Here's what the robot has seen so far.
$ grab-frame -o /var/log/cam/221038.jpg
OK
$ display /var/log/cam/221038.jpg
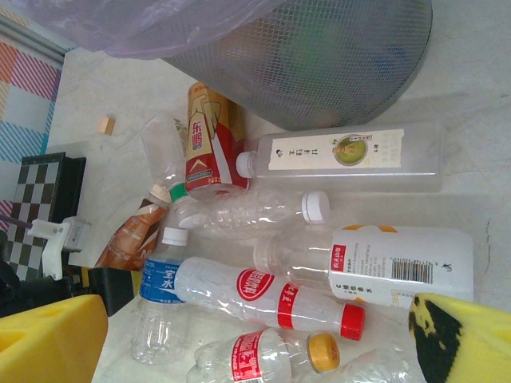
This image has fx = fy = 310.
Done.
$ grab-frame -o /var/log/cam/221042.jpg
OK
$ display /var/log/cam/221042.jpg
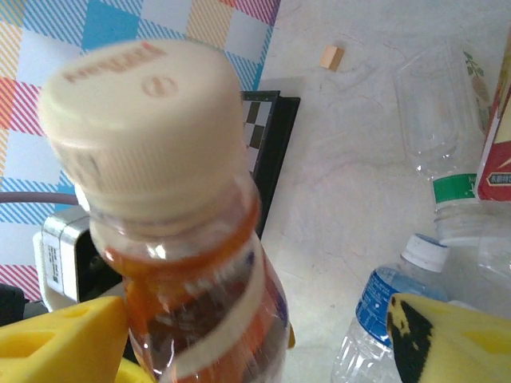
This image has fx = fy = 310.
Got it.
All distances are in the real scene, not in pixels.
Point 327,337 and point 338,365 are 3.2 cm apart.
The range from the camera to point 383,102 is 36.0 cm.
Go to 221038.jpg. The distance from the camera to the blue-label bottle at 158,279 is 36.9 cm.
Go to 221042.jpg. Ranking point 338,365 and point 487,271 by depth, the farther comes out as point 338,365.
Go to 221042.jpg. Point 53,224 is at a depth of 14.9 cm.
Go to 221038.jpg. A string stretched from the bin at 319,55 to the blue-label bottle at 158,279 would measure 29.6 cm.
